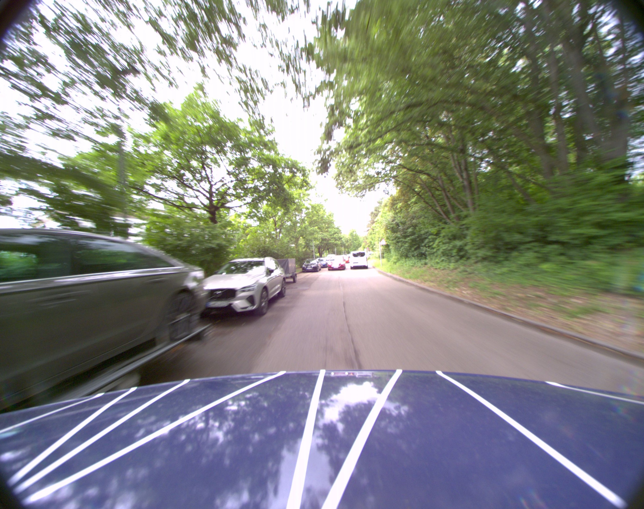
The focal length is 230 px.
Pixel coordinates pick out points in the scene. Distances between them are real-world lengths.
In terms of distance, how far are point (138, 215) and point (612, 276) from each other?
10610mm

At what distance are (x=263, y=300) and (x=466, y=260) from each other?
10.3 metres

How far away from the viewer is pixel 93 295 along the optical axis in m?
2.11

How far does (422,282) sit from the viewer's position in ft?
38.8

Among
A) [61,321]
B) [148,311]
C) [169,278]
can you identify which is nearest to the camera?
[61,321]

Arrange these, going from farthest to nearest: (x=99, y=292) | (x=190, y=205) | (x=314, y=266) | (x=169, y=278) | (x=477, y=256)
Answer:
(x=314, y=266)
(x=190, y=205)
(x=477, y=256)
(x=169, y=278)
(x=99, y=292)

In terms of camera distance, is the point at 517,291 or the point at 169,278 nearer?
the point at 169,278

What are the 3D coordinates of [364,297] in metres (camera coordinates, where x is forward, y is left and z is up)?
(9.37, -1.70, -1.67)

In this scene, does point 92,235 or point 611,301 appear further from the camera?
point 92,235

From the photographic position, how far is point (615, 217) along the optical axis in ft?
16.9

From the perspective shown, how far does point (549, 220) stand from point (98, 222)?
1222 cm

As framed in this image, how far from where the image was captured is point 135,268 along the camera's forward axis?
271 centimetres

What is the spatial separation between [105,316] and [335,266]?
76.2 ft

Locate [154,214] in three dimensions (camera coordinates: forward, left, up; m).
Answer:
(7.76, 5.78, 1.47)

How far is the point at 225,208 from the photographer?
14.5 m

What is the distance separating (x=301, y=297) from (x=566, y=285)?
8.15 metres

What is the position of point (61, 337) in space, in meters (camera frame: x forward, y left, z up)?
(1.72, 1.99, -0.61)

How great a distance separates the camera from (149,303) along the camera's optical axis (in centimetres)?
263

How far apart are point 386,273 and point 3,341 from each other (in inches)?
729

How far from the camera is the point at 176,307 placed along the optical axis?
3.08m

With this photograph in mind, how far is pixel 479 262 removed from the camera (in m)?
9.94

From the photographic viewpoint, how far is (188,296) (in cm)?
341
